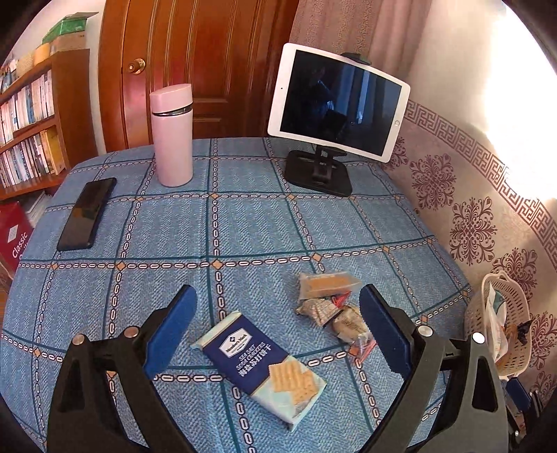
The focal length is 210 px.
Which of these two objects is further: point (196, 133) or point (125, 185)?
point (196, 133)

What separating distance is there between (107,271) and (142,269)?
0.053 metres

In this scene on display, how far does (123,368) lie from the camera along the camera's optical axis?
45 mm

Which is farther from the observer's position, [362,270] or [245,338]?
[362,270]

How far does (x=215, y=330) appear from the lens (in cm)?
17.5

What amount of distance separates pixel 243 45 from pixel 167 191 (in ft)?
2.335

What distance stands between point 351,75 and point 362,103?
5.3cm

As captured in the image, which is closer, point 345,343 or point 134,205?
point 345,343

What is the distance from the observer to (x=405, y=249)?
316 mm

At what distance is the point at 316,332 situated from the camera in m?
0.204

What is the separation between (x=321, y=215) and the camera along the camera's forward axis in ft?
1.109

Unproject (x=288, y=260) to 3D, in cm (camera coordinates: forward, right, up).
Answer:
(26.6, 1.5, -3.9)

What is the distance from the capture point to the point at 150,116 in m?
0.709

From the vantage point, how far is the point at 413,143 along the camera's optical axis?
390 mm

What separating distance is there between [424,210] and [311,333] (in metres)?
0.411

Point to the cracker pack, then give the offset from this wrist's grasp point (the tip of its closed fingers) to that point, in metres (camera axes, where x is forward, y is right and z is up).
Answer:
(259,369), offset (0.025, -0.014, -0.087)

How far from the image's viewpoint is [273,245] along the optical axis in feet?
0.913

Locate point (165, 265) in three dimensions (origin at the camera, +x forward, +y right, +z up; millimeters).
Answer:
(225, -131, -43)
